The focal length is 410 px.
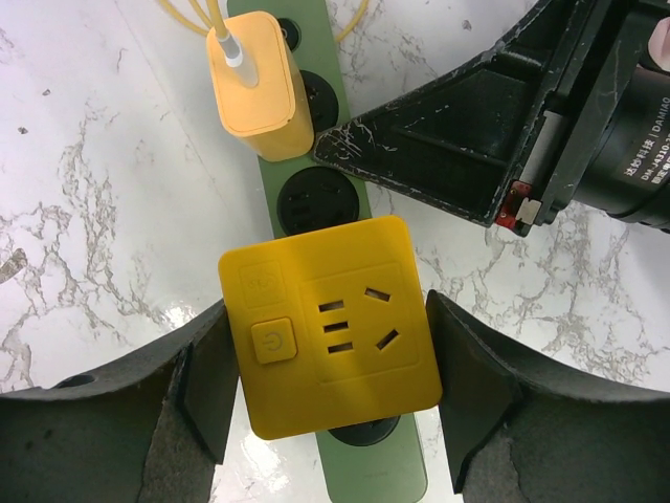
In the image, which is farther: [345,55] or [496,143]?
[345,55]

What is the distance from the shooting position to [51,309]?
21.1 centimetres

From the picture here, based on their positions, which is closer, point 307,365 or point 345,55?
point 307,365

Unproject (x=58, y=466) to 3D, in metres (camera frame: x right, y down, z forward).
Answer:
(-0.038, 0.028, 0.054)

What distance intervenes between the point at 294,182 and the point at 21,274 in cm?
15.3

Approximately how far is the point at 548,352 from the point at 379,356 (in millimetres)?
182

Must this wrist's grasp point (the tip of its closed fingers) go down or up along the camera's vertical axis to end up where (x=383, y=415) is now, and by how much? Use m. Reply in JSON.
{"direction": "down", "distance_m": 0.029}

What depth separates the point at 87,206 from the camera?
21.2 centimetres

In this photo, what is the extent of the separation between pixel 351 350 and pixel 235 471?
0.509 feet

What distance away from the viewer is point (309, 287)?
0.392ft

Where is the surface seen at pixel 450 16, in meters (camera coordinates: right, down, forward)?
(0.064, -0.139, 0.239)

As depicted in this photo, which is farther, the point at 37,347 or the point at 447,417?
the point at 37,347

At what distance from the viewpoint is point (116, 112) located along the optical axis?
0.21 metres

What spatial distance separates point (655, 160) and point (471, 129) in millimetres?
67

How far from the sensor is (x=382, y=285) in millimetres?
119

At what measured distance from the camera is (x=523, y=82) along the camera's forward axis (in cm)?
15.3

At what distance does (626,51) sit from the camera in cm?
13.6

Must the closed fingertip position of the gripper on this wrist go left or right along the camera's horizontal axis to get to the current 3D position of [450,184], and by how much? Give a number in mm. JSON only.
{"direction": "right", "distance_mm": 46}

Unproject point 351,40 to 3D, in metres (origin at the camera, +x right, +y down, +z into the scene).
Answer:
(0.006, -0.120, 0.231)

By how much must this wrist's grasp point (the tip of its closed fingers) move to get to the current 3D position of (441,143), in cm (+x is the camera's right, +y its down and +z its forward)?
(4.1, -6.2, 1.4)

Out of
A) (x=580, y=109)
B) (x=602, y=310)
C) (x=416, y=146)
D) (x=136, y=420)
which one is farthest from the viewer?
(x=602, y=310)

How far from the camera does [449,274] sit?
244mm

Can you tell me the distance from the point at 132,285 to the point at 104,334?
3.0 cm

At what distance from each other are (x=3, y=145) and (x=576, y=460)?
26.5cm

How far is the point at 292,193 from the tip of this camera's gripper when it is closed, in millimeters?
56

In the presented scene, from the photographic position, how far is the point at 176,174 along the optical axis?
0.22 m

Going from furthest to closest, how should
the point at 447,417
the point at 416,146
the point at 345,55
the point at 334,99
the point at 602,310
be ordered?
the point at 602,310 > the point at 345,55 > the point at 334,99 > the point at 416,146 > the point at 447,417
